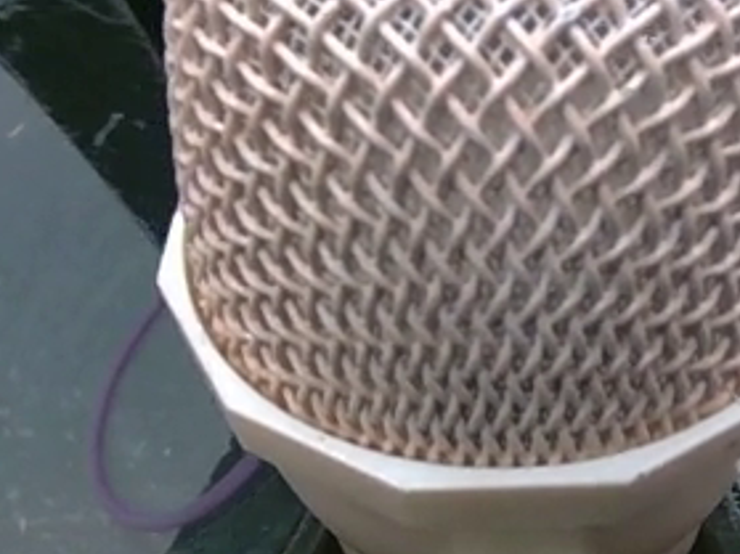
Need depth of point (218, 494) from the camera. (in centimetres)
50.1 centimetres
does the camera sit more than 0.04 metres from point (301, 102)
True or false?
true
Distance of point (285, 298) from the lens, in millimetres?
72 millimetres
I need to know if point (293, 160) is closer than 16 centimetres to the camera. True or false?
true
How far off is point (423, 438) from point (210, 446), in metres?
0.459 metres
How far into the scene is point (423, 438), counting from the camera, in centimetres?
7.1 centimetres
